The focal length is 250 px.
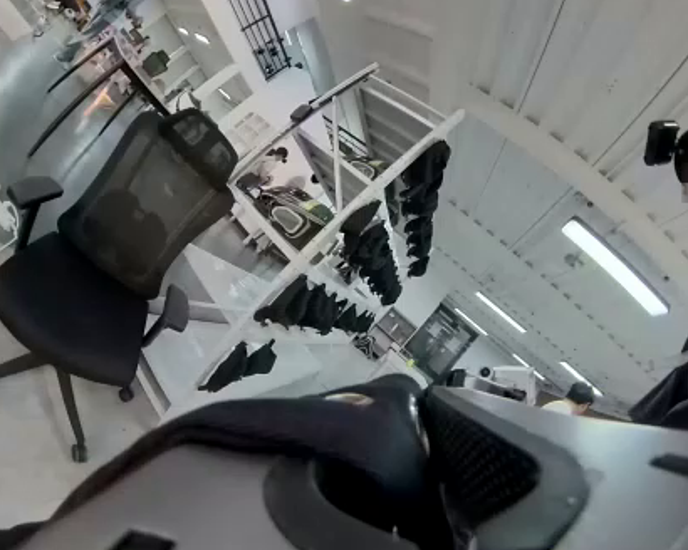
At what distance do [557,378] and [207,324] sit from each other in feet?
20.72

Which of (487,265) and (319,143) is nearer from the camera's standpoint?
(319,143)

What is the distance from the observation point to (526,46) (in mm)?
999

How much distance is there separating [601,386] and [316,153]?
21.723ft

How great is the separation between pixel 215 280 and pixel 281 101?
18.996 ft

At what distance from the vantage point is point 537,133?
1.41 metres

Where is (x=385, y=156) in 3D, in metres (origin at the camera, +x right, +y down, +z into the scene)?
(0.256, -0.828, 1.655)

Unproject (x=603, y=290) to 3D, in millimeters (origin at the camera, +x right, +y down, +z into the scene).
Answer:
(2938, 231, 1947)

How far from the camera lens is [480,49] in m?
1.29

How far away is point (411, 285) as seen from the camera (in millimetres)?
5091

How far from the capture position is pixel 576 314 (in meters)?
2.65

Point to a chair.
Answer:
[99, 255]

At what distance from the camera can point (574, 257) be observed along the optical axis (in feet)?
5.30

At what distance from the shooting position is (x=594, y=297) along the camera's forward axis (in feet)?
7.01

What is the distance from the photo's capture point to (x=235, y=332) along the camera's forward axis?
38.52 inches

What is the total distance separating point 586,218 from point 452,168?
1.68 meters

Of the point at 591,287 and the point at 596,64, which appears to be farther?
the point at 591,287
